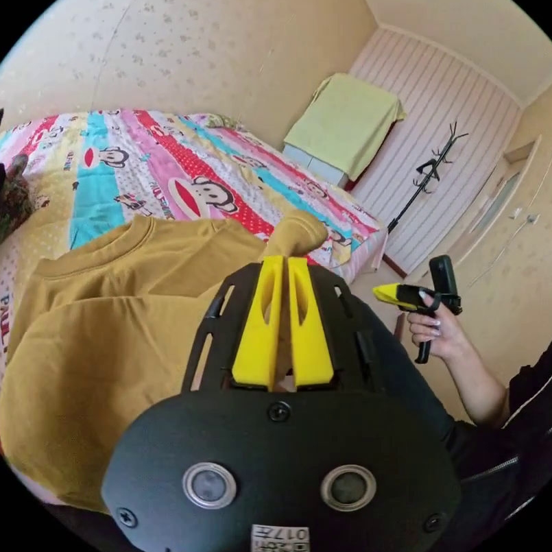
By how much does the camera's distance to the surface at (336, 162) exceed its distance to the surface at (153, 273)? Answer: 1803 mm
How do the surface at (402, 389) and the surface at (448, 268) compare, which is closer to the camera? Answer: the surface at (448, 268)
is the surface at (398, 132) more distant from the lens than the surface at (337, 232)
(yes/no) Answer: yes
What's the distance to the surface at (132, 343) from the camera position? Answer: 201 mm
